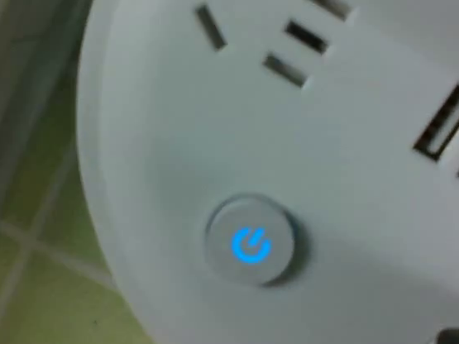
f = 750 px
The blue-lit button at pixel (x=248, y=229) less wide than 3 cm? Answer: yes
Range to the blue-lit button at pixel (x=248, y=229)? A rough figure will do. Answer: approximately 13 cm
